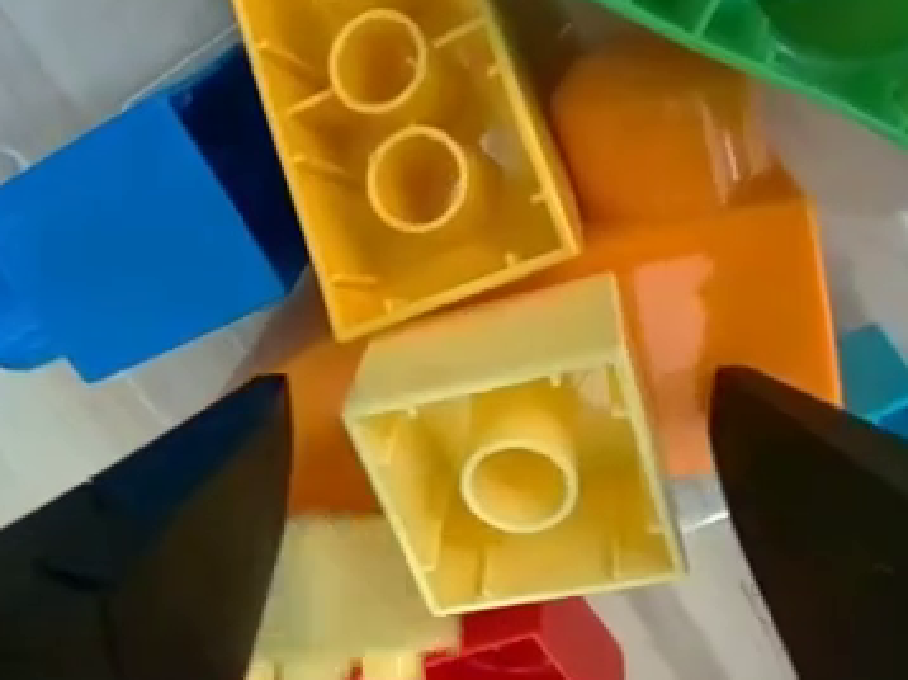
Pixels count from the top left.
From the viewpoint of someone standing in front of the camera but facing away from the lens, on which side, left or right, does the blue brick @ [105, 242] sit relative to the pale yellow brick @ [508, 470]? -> left
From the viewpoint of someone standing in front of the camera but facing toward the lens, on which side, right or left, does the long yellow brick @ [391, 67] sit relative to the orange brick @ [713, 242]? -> right
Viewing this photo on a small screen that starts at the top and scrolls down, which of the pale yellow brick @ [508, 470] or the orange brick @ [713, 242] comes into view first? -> the orange brick
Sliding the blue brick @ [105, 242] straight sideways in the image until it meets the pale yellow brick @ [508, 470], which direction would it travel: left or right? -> right
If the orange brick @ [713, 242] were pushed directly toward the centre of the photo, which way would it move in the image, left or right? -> left
